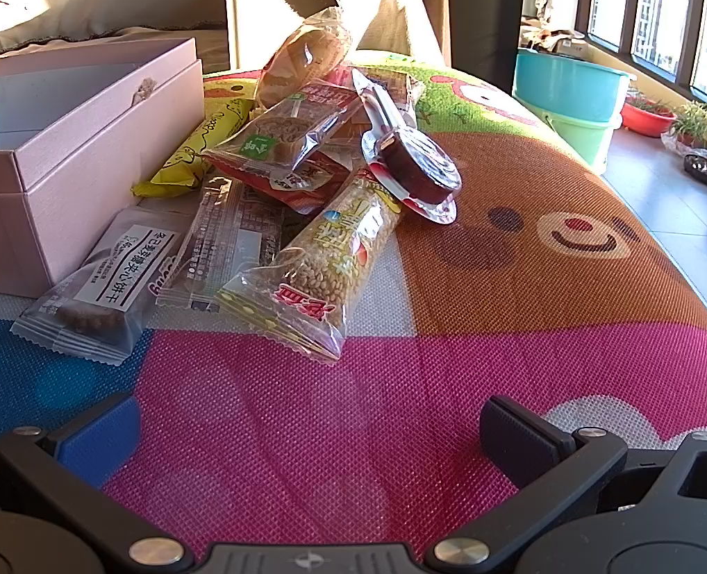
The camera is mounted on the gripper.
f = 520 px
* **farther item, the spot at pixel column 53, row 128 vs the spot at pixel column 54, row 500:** The spot at pixel column 53, row 128
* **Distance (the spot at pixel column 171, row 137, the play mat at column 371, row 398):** 21.0 cm
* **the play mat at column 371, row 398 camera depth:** 16.3 cm
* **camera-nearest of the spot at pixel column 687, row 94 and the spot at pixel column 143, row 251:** The spot at pixel column 143, row 251
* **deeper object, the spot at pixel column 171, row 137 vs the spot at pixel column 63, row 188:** The spot at pixel column 171, row 137
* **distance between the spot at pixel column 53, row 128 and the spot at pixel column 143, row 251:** 6.4 cm
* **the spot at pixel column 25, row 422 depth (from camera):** 14.2 cm
